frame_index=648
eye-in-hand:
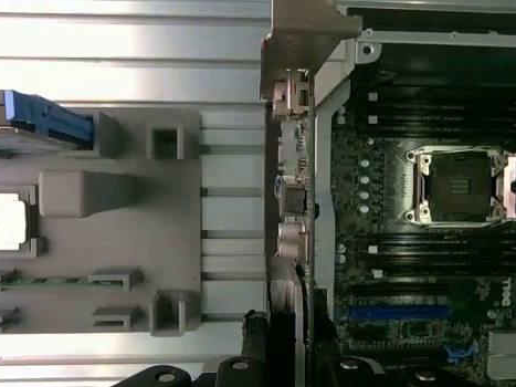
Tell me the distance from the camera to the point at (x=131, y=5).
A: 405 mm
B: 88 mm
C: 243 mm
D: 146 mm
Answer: A
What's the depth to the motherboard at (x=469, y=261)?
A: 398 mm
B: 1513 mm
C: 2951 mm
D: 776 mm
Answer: A
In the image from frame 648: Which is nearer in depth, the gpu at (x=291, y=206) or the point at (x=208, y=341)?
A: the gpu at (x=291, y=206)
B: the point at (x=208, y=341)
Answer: A
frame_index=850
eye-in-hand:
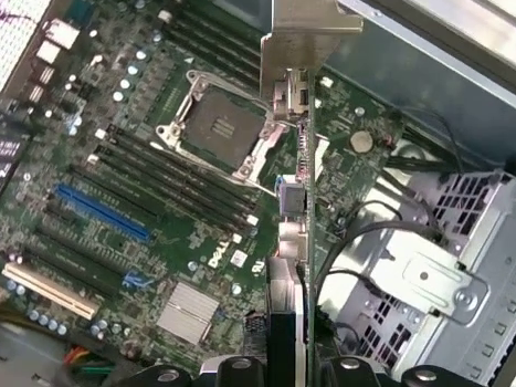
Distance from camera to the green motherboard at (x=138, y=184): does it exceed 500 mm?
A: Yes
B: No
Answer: B
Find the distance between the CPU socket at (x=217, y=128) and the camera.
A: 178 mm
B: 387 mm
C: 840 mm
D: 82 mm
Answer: B
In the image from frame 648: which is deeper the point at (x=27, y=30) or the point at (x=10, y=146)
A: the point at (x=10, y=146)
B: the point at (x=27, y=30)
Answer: B
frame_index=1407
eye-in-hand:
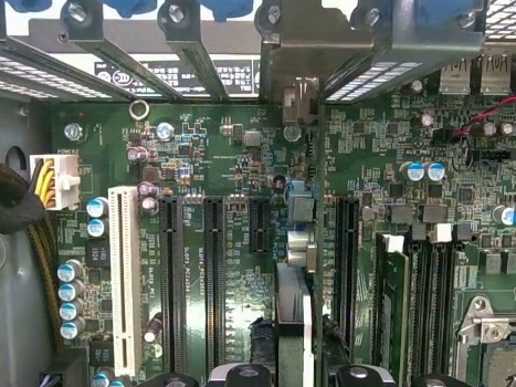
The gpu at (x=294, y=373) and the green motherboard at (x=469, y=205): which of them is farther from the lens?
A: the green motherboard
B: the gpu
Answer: A
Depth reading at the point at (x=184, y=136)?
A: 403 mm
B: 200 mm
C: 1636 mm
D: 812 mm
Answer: B
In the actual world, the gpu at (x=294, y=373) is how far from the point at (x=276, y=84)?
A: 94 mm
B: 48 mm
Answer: A
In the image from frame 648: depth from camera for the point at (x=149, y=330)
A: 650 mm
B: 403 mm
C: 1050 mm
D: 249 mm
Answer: B
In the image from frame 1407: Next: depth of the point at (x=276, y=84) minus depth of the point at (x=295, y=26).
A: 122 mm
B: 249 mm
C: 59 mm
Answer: C
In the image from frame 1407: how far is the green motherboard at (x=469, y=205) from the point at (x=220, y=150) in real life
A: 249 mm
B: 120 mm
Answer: B
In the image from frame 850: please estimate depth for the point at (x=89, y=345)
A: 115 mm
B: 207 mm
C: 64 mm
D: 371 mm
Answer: D
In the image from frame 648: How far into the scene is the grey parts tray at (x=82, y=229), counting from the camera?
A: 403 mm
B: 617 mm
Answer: A
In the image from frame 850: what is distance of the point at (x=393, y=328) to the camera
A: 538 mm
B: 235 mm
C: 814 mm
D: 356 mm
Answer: D
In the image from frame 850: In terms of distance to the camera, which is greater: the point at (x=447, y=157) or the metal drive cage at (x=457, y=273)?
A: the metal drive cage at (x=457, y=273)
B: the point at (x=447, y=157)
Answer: B
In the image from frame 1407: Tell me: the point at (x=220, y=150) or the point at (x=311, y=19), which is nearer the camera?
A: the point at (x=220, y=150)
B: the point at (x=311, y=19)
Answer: B
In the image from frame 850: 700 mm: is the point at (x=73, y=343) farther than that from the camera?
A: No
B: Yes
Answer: A
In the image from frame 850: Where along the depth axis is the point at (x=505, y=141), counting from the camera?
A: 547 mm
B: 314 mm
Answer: B
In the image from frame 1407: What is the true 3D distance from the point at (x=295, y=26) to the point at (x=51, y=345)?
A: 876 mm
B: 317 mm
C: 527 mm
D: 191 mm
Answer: D
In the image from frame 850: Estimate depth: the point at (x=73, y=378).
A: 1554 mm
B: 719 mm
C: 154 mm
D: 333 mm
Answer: D
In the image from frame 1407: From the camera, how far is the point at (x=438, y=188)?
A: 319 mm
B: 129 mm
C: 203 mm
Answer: C
